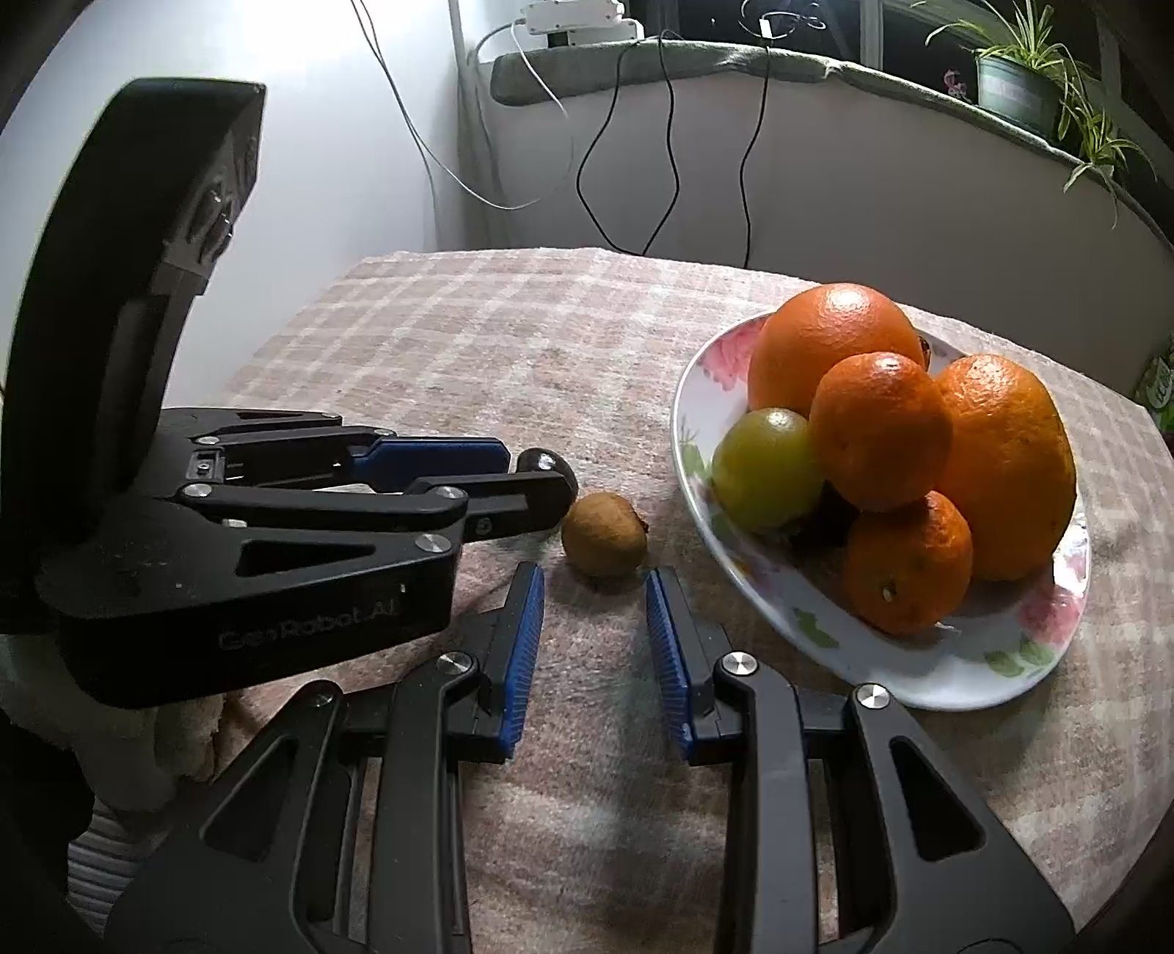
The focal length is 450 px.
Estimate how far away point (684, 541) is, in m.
0.146
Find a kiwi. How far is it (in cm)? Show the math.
Location: (604, 533)
Edge pixels: (561, 535), (646, 535)
Apparent size = 646 - 561 = 85 px
Actual size: about 2.5 cm
Distance = focal length * actual size / apparent size = 450 * 2.5 / 85 = 13.2 cm
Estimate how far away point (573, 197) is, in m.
0.513
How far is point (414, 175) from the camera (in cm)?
43.0
